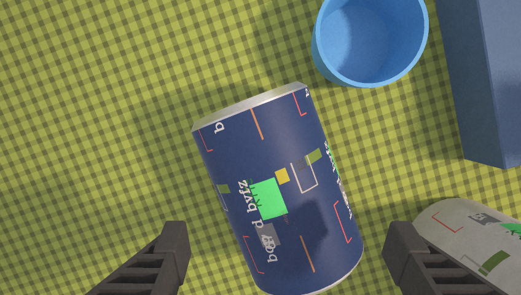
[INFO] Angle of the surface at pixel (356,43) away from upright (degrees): 90
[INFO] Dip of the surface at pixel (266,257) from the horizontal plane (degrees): 30
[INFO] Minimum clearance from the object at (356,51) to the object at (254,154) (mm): 15
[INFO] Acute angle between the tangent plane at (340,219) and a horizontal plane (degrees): 44
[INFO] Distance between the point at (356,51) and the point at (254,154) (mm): 116
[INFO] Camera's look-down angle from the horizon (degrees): 82
